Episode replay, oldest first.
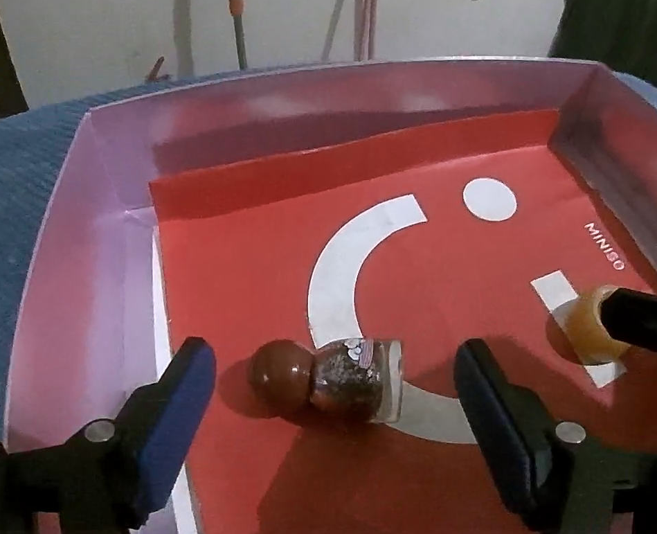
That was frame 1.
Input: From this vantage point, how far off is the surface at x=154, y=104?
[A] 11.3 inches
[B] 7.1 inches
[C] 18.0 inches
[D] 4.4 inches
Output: B
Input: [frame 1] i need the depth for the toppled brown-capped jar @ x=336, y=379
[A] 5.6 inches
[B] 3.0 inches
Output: A
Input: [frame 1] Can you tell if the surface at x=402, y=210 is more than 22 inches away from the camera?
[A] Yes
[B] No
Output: B
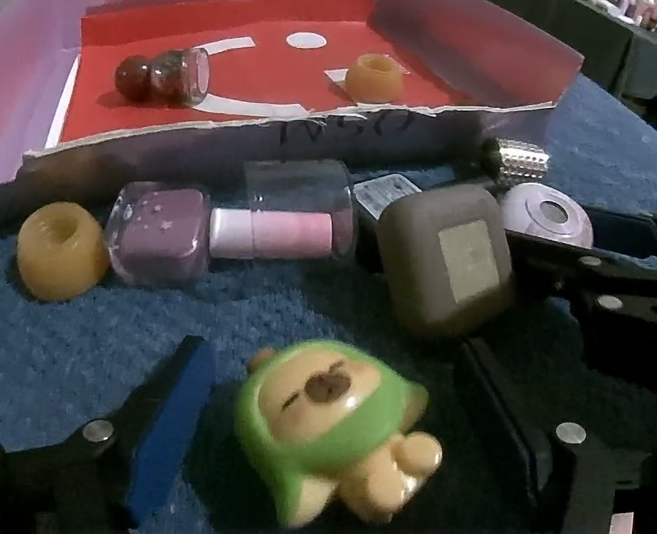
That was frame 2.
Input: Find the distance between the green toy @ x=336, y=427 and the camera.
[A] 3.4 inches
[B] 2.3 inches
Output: A
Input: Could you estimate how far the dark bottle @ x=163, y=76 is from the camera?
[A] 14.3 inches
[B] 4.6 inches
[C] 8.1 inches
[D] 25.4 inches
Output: C
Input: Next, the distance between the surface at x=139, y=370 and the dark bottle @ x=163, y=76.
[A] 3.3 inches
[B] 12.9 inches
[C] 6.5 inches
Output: C
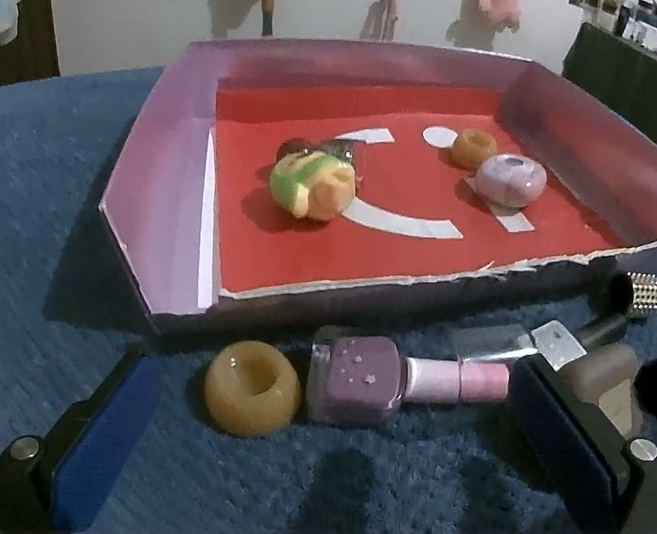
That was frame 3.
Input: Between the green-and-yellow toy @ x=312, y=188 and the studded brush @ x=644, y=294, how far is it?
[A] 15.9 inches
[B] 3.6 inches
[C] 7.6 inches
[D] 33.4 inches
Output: C
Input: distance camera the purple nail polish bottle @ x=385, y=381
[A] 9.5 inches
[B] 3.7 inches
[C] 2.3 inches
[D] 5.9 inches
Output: D
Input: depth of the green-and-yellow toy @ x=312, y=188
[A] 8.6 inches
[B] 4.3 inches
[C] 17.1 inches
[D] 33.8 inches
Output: A
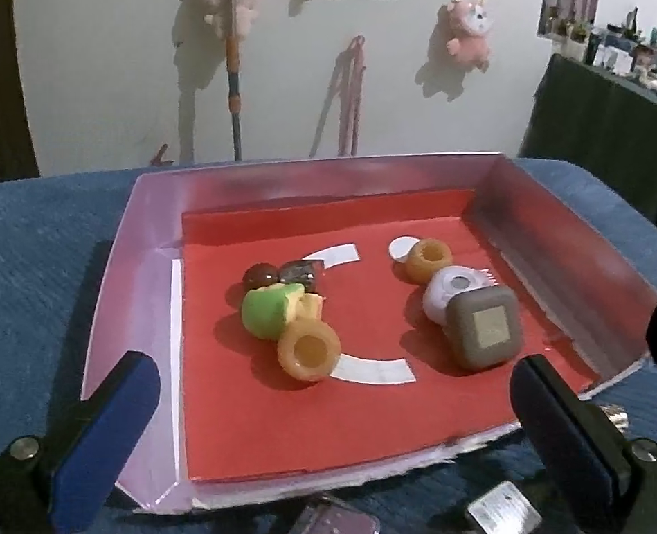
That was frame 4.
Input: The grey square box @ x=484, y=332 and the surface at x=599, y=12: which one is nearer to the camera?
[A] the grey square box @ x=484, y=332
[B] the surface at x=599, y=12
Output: A
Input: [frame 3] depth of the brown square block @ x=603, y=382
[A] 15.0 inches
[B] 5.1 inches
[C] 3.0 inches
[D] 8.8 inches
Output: B
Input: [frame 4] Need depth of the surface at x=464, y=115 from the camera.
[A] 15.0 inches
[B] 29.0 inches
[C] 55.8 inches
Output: C
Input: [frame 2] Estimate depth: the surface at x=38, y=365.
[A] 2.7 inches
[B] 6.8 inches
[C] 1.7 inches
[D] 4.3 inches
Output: D
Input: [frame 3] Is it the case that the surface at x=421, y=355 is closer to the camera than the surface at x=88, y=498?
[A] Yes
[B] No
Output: B
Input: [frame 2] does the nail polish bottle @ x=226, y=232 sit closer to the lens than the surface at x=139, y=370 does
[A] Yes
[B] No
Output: B
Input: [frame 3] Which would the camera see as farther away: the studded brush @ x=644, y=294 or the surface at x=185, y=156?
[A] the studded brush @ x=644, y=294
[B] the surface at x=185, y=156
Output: B
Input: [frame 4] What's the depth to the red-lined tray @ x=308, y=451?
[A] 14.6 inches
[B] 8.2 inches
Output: B
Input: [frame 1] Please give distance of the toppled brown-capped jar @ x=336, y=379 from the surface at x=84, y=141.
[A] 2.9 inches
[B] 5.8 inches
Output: B
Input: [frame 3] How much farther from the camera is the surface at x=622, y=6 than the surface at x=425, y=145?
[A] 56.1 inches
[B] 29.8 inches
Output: B
